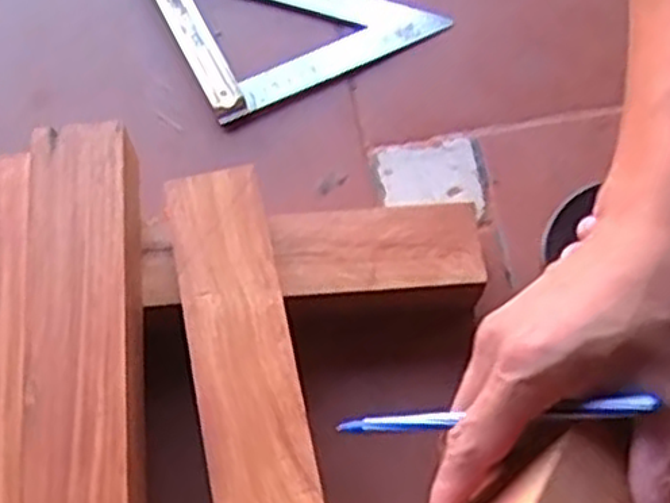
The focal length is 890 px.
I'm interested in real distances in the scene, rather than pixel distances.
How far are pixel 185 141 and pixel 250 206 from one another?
0.482ft

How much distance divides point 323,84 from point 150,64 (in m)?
0.128

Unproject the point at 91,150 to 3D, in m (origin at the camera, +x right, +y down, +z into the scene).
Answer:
(-0.142, -0.059, 0.513)

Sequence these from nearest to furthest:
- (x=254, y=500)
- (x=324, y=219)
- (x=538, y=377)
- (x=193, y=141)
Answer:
(x=538, y=377)
(x=254, y=500)
(x=324, y=219)
(x=193, y=141)

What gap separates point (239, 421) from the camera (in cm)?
46.6

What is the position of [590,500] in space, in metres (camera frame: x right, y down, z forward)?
(0.102, 0.099, 0.362)

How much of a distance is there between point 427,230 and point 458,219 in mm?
20

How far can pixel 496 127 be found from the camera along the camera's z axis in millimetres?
647

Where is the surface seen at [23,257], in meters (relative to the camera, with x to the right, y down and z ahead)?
(-0.173, 0.003, 0.488)

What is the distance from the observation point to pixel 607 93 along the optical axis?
0.656 m

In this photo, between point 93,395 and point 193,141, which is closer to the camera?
point 93,395

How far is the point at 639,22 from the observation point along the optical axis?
1.391 feet

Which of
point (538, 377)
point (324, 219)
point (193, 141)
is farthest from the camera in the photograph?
point (193, 141)

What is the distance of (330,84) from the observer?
0.657m

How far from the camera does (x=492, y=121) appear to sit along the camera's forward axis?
2.133 ft

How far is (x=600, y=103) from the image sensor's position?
0.651 meters

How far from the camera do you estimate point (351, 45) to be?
663 mm

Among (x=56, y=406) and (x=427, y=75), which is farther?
(x=427, y=75)

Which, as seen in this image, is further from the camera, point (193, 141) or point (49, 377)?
point (193, 141)

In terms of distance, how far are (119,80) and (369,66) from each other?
18.4cm

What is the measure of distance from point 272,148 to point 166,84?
0.302 ft

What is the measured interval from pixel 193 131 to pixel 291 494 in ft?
0.935

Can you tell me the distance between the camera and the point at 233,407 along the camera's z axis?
46.7 centimetres
